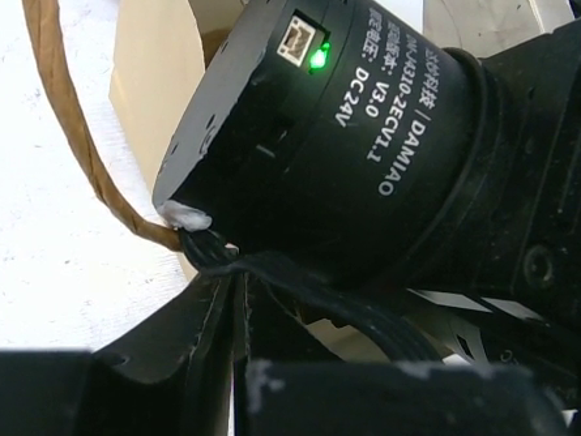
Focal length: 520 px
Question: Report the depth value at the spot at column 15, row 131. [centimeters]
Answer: 40.8cm

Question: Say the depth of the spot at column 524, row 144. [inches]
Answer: 3.6in

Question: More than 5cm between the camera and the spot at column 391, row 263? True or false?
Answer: true

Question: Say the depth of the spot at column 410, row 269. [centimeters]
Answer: 10.0cm

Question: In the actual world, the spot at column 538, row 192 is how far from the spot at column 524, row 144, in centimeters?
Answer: 1.1cm

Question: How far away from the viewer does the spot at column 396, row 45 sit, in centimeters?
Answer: 9.2cm

